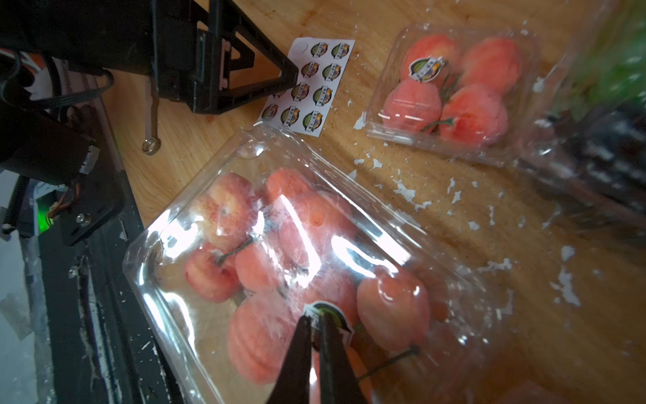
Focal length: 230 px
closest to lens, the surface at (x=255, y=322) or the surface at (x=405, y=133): the surface at (x=255, y=322)
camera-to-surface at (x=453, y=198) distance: 0.175m
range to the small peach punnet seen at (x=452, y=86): 0.165m
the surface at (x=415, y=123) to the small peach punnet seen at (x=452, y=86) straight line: 0.038m
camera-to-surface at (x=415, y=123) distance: 0.161m
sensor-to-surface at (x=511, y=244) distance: 0.157m
